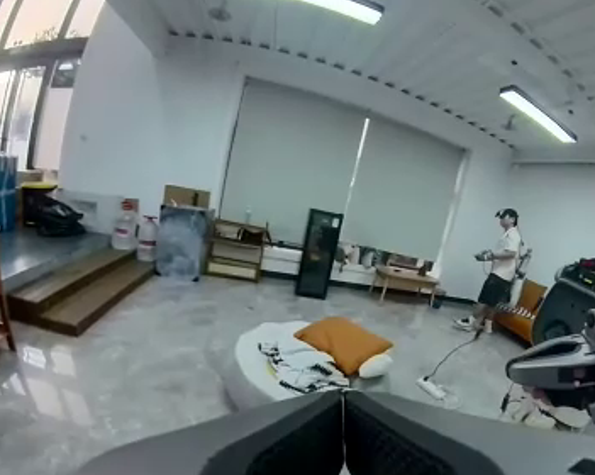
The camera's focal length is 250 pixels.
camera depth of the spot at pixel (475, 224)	3.63 m
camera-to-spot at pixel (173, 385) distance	1.27 m
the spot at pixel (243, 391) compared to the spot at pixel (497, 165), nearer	The spot at pixel (243, 391)
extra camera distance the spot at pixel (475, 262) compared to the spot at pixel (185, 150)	0.65 m
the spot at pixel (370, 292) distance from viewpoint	3.58 m
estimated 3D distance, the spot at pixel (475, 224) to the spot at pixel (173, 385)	4.48 m
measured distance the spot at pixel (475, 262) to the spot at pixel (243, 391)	4.26 m
